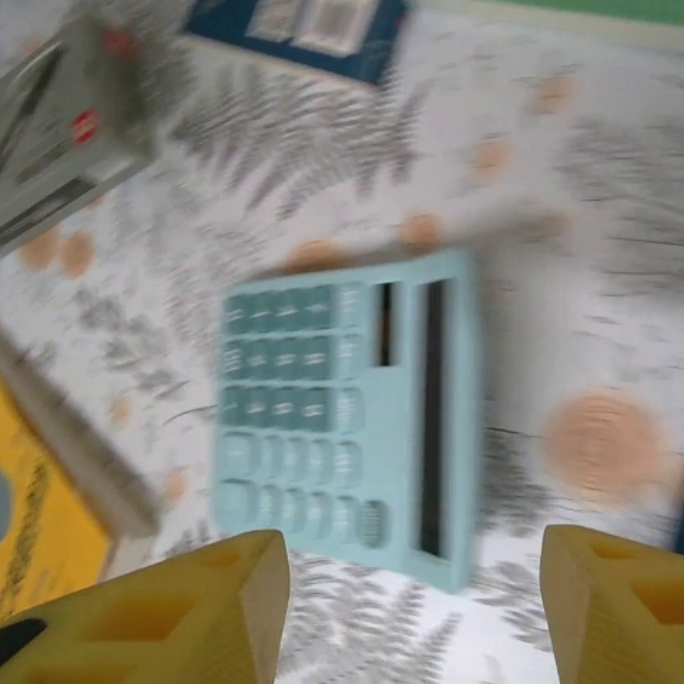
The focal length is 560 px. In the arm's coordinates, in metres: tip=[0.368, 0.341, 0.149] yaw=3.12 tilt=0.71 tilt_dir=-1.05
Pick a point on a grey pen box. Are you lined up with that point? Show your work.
Grey pen box: at (56, 134)
Spot straight below the gripper: (551, 482)
Offset right in the image ≈ -0.251 m
Offset up in the image ≈ 0.183 m
Image right, in the arm's axes = (cos(yaw), sin(yaw)) = (cos(3.12), sin(3.12)) = (-1.000, 0.022)
Image up, in the arm's axes = (-sin(yaw), cos(yaw)) = (-0.022, -1.000)
Move = offset right × image right + offset up × image up = -0.251 × (-1.000, 0.022) + 0.183 × (-0.022, -1.000) = (0.247, -0.189) m
Target = tip + move = (0.368, 0.341) + (0.247, -0.189) = (0.615, 0.152) m
Distance to move = √(0.247² + (-0.189)²) = 0.311 m
Lined up (within 0.02 m)? 0.311 ≥ 0.02, so no
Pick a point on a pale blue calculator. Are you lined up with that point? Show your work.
Pale blue calculator: at (348, 449)
Spot straight below the gripper: (551, 482)
Offset right in the image ≈ -0.075 m
Offset up in the image ≈ 0.013 m
Image right, in the arm's axes = (cos(yaw), sin(yaw)) = (cos(3.12), sin(3.12)) = (-1.000, 0.022)
Image up, in the arm's axes = (-sin(yaw), cos(yaw)) = (-0.022, -1.000)
Move = offset right × image right + offset up × image up = -0.075 × (-1.000, 0.022) + 0.013 × (-0.022, -1.000) = (0.075, -0.015) m
Target = tip + move = (0.368, 0.341) + (0.075, -0.015) = (0.443, 0.326) m
Distance to move = √(0.075² + (-0.015)²) = 0.076 m
Lined up (within 0.02 m)? 0.076 ≥ 0.02, so no
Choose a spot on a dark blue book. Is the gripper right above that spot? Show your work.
Dark blue book: at (344, 39)
Spot straight below the gripper: (551, 482)
Offset right in the image ≈ -0.082 m
Offset up in the image ≈ 0.203 m
Image right, in the arm's axes = (cos(yaw), sin(yaw)) = (cos(3.12), sin(3.12)) = (-1.000, 0.022)
Image up, in the arm's axes = (-sin(yaw), cos(yaw)) = (-0.022, -1.000)
Move = offset right × image right + offset up × image up = -0.082 × (-1.000, 0.022) + 0.203 × (-0.022, -1.000) = (0.078, -0.205) m
Target = tip + move = (0.368, 0.341) + (0.078, -0.205) = (0.446, 0.136) m
Distance to move = √(0.078² + (-0.205)²) = 0.219 m
Lined up (within 0.02 m)? 0.219 ≥ 0.02, so no
